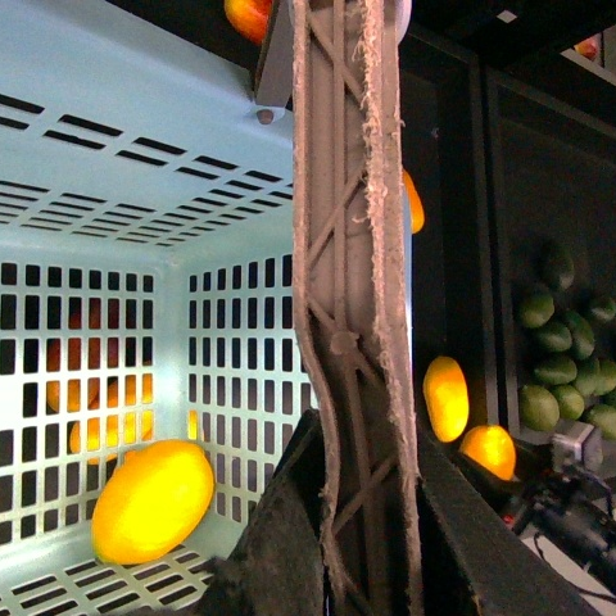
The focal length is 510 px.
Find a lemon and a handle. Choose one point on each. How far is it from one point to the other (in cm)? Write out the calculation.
Lemon: pixel (153, 502), depth: about 32.9 cm
Handle: pixel (348, 256), depth: about 7.7 cm
Gap in the image plane: about 16.6 cm
Depth gap = 32.9 - 7.7 = 25.2 cm
Total distance = sqrt(gap in the image plane^2 + depth gap^2) = sqrt(16.6^2 + 25.2^2) = 30.2 cm
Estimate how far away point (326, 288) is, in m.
0.08
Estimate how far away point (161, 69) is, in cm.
16.5
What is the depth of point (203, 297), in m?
0.38
